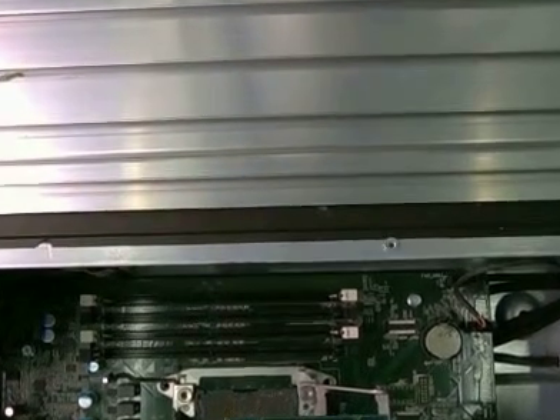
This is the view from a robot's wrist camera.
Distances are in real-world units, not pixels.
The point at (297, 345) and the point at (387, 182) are 12.4 centimetres apart.
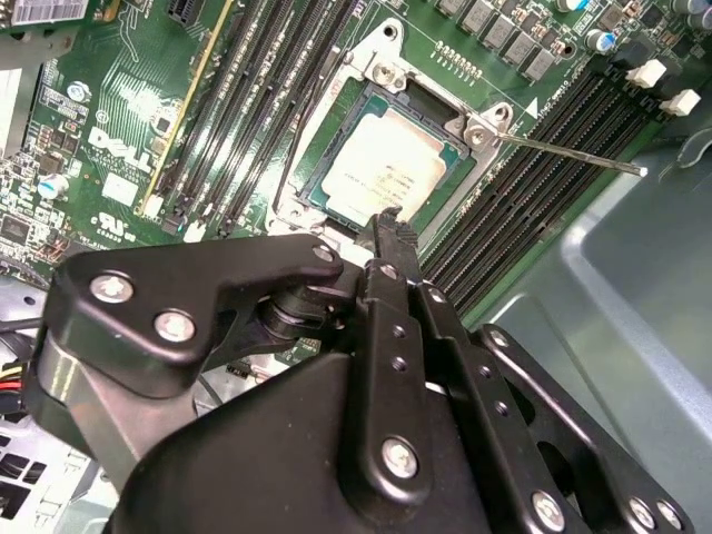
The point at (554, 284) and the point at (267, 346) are 14.7 centimetres apart.
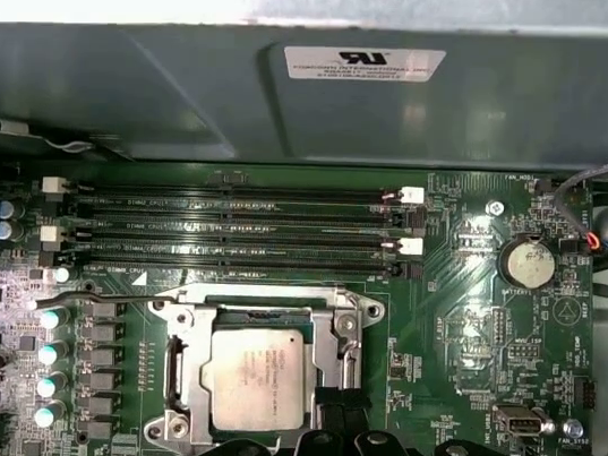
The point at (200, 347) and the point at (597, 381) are 16.8 centimetres apart.
